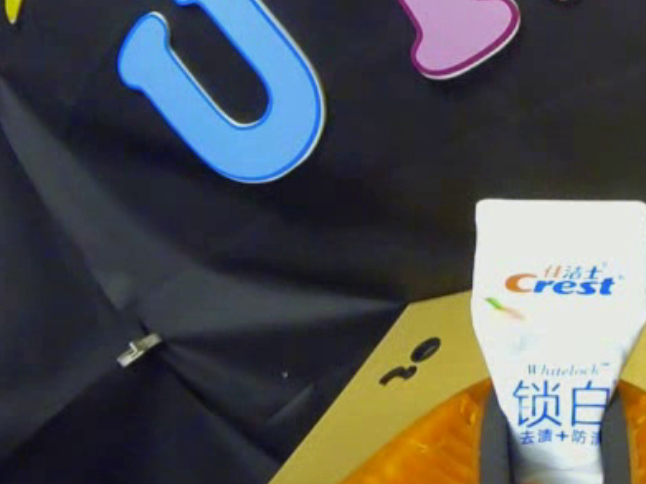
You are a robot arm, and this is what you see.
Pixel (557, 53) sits 42.3 cm from the camera.
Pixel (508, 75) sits 46.6 cm from the camera.
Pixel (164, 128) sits 78.3 cm from the camera.
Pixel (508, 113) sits 49.8 cm from the camera.
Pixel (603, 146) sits 47.2 cm from the camera.
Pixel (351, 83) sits 56.6 cm from the camera.
